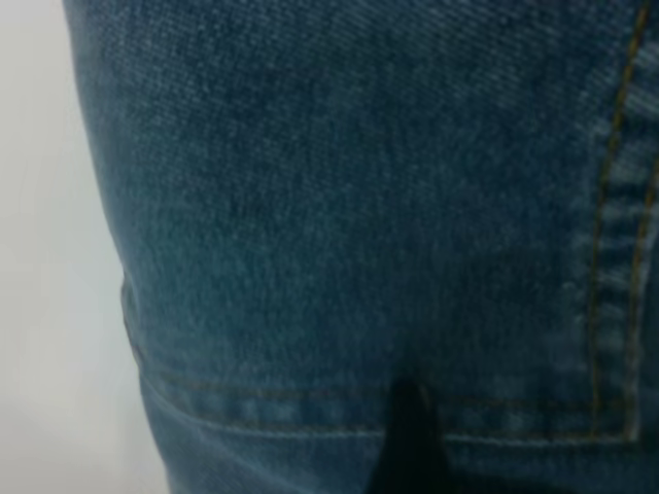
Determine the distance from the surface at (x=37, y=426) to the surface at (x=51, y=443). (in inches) 0.3 in
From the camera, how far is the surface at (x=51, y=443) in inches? 8.9 in
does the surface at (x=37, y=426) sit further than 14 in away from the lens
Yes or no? No
